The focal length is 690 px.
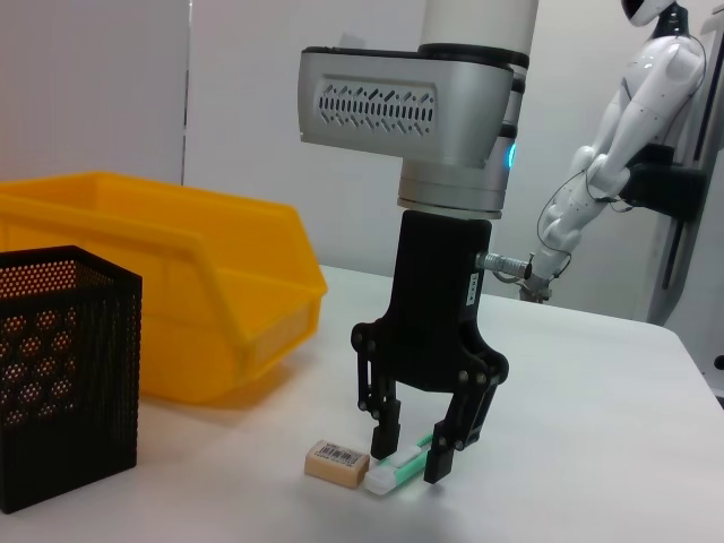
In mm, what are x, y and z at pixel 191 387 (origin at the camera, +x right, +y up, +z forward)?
(-105, -73, 447)

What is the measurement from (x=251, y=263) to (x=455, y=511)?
25.7cm

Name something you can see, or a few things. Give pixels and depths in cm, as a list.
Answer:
- pen holder (62, 379): 33.3 cm
- knife (398, 468): 38.7 cm
- trash can (171, 284): 42.7 cm

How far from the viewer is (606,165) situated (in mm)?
1796

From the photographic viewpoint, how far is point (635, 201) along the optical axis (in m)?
1.870

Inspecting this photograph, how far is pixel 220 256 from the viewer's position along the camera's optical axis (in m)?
0.552

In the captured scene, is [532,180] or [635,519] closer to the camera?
[635,519]

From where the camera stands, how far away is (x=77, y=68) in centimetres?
79.5

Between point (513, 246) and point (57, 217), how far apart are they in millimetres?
2178

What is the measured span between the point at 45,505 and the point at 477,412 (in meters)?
0.219

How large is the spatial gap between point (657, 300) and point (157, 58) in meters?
1.630

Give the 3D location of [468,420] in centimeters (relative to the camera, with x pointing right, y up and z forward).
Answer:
(5.8, -7.5, 35.2)

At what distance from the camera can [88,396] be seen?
1.138ft

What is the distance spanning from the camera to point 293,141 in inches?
32.92

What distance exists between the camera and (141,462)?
387 millimetres

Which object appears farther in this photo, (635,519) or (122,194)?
(122,194)

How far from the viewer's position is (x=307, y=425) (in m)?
0.448

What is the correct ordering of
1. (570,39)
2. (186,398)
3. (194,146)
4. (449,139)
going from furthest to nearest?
(570,39), (194,146), (186,398), (449,139)
